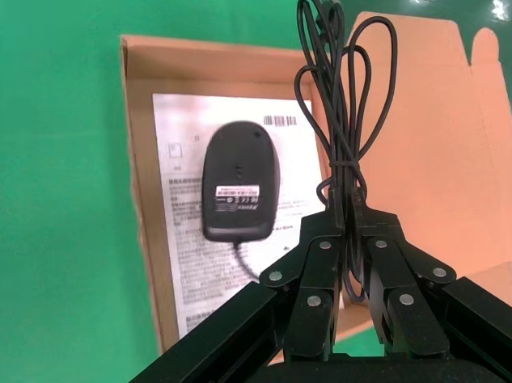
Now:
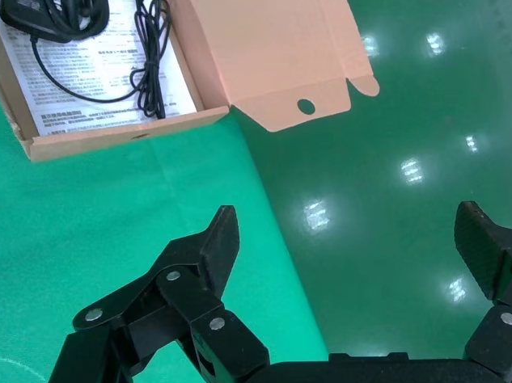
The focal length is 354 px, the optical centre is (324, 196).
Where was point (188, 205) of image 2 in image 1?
out of view
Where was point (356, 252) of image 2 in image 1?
out of view
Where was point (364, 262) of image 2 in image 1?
out of view
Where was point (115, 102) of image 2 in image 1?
hidden
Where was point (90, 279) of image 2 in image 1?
out of view
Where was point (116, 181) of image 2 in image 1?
out of view
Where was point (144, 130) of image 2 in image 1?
hidden
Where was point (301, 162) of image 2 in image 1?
hidden
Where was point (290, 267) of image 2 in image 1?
out of view
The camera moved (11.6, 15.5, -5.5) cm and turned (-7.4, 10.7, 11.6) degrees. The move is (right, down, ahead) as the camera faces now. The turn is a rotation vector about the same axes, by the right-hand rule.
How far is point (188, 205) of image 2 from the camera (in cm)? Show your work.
Match in image 1: out of view, so can't triangulate
Estimated depth ≈ 38.1 cm
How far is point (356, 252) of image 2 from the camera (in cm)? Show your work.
Match in image 1: out of view, so can't triangulate
Estimated depth ≈ 53.0 cm
